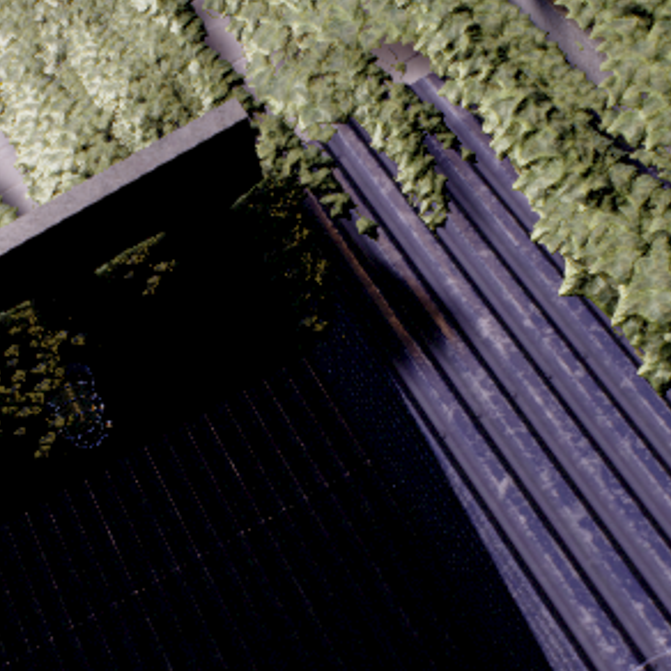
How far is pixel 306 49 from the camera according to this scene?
152 inches

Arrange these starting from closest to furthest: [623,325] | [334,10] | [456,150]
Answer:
1. [623,325]
2. [456,150]
3. [334,10]

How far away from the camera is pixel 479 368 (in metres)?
3.17

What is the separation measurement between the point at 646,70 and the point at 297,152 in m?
1.50

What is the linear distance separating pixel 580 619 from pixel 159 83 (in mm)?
3122

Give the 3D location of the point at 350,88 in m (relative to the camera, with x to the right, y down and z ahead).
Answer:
(0.04, -1.18, 3.80)

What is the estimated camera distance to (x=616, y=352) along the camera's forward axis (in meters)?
3.16

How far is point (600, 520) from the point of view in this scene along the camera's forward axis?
288 centimetres

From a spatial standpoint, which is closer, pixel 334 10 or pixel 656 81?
pixel 656 81

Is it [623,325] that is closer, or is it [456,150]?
[623,325]

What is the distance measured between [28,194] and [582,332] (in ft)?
8.90

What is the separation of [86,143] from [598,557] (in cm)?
296

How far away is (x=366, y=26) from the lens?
4005 millimetres

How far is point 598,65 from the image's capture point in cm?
359

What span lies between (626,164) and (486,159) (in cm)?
58

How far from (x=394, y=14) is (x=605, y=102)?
43.8 inches

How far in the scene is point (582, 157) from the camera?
341 centimetres

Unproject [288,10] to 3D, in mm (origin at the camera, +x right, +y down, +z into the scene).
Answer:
(-280, -1654, 4010)

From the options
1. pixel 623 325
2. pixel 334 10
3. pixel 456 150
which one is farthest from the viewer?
pixel 334 10

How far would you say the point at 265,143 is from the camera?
12.0 feet

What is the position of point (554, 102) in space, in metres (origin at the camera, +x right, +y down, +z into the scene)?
(0.95, -1.02, 3.58)

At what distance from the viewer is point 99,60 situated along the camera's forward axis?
394 cm
